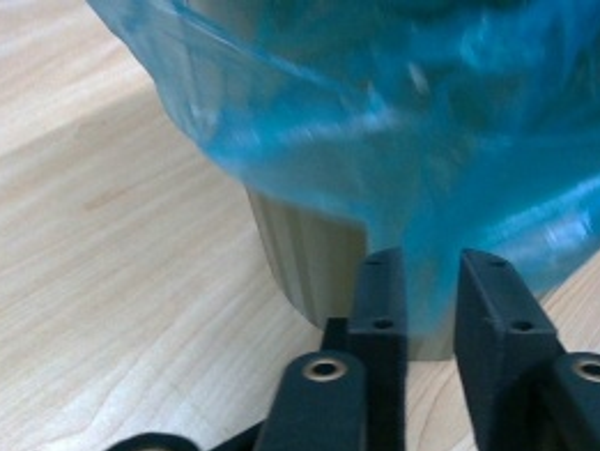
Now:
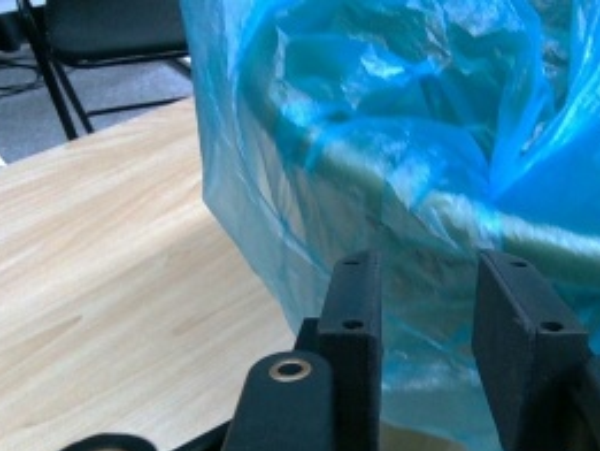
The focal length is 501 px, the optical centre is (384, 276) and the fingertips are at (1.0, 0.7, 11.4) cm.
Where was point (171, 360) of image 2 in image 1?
[82, 236]
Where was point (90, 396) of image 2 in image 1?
out of view
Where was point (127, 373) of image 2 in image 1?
[29, 252]
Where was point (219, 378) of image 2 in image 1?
[139, 254]
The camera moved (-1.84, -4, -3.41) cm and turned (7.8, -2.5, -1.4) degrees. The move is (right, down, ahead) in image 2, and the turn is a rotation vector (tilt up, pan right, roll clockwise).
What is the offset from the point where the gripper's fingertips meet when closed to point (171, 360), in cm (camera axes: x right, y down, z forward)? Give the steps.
Match in image 1: (82, 236)
Lens distortion: small
Without the rotation = (82, 236) rotated by (-7.8, 2.5, 1.4) degrees = (112, 298)
Disparity in y = 298 − 360 = -62 px
Pixels from centre = 298 − 276 = 22 px
Depth = (focal length × move down − pixels from centre × move ahead) / disparity = (501 × (-4) − 22 × (-3.41)) / (-62) = (-2004 − (-75.02)) / (-62) = -1928.98 / (-62) = 31.1 cm
Right of the camera = (x − centre x) × depth / focal length = (171 − 384) × 31.1 / 501 = -13.2 cm
Down from the camera = (y − centre y) × depth / focal length = (360 − 276) × 31.1 / 501 = 5.2 cm
From the fingertips = (right, down, depth) − fingertips = (-13.2, 5.2, 31.1) − (1.0, 0.7, 11.4) = (-14.2, 4.5, 19.7) cm
Between the fingers? no
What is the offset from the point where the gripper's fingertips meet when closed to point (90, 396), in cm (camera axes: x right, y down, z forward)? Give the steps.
Match in image 1: out of view, so can't triangulate
Depth ≈ 28.6 cm
Right of the camera = (x − centre x) × depth / focal length = (90 − 384) × 28.6 / 501 = -16.8 cm
Down from the camera = (y − centre y) × depth / focal length = (396 − 276) × 28.6 / 501 = 6.9 cm
From the fingertips = (right, down, depth) − fingertips = (-16.8, 6.9, 28.6) − (1.0, 0.7, 11.4) = (-17.8, 6.2, 17.2) cm
Between the fingers? no
